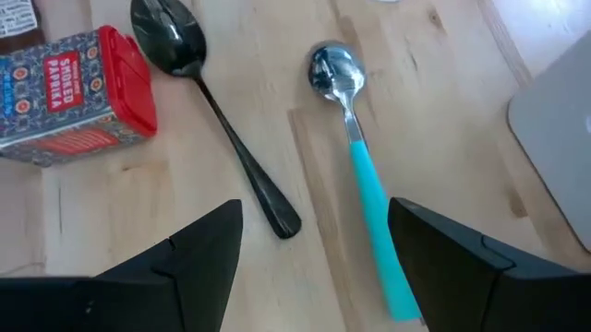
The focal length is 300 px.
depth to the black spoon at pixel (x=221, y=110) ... 21.5 cm
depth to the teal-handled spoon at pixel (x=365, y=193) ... 18.7 cm
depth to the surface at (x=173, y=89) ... 22.1 cm
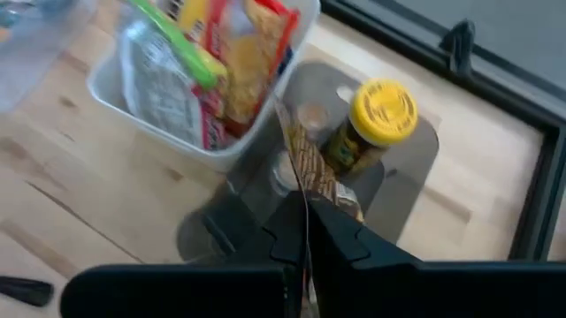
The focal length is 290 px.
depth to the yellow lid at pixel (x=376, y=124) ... 19.8 cm
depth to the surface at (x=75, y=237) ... 26.6 cm
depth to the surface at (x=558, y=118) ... 34.1 cm
